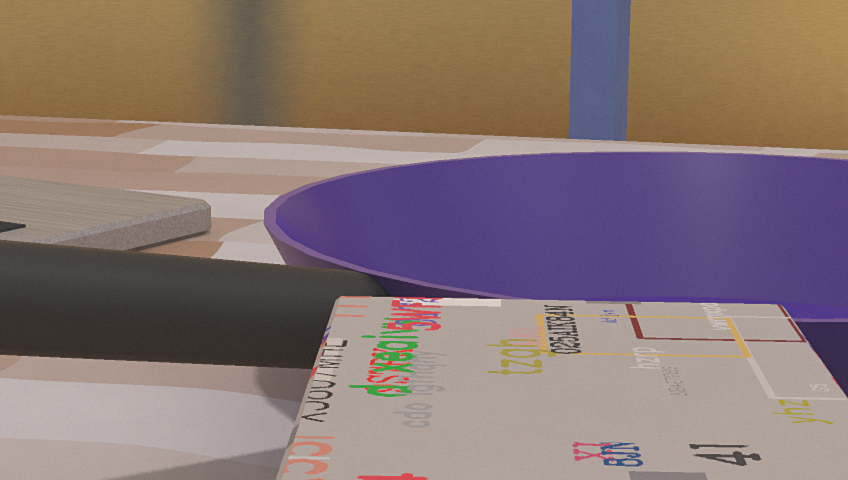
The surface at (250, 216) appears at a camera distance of 0.75 m.
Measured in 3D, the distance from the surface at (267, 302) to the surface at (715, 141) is 3.14 m.
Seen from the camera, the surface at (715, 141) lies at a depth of 3.49 m.
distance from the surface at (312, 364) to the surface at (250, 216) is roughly 0.34 m
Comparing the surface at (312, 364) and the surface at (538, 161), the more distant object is the surface at (538, 161).
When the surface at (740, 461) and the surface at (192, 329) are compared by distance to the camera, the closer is the surface at (740, 461).
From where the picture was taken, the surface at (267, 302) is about 0.40 m away.
